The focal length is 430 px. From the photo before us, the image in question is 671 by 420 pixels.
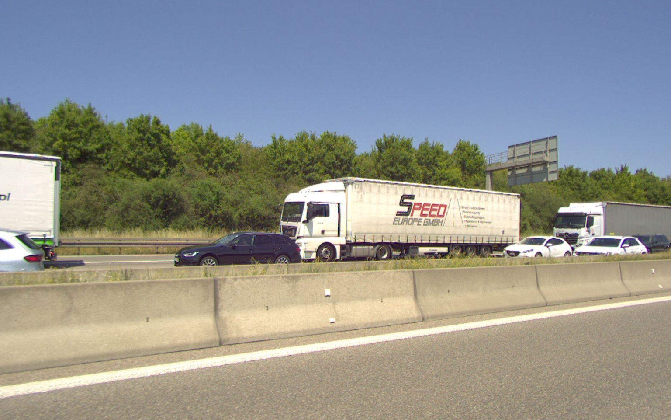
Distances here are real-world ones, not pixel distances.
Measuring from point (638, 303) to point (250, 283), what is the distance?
27.5 feet

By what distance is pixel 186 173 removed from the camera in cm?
3868

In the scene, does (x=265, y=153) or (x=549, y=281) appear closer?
(x=549, y=281)

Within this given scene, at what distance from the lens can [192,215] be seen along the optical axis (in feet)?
116

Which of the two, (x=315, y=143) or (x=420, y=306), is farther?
(x=315, y=143)

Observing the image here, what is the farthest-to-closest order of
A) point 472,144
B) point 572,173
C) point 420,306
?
point 572,173
point 472,144
point 420,306

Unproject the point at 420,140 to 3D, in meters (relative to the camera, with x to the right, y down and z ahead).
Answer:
(11.97, -9.35, 62.25)

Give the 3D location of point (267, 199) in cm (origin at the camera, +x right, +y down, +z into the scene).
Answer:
(-626, -89, 3892)

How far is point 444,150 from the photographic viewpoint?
202 feet

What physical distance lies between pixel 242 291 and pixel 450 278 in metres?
4.05

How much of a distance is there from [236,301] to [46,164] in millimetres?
12834

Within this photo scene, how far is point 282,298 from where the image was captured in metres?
5.98

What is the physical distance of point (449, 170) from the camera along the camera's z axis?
189 ft

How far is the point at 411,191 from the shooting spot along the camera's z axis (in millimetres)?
24003

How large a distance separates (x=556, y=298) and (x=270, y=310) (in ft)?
22.2

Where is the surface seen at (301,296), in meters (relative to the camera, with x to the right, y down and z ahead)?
(-0.51, 1.20, 6.18)

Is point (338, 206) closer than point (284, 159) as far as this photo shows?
Yes

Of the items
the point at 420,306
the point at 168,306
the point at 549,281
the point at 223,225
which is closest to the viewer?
the point at 168,306

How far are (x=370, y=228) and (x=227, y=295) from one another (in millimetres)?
17193

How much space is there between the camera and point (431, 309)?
291 inches

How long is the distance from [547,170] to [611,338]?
3405 centimetres

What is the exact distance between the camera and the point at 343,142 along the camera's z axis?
5121 centimetres

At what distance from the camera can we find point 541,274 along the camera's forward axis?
31.5 feet
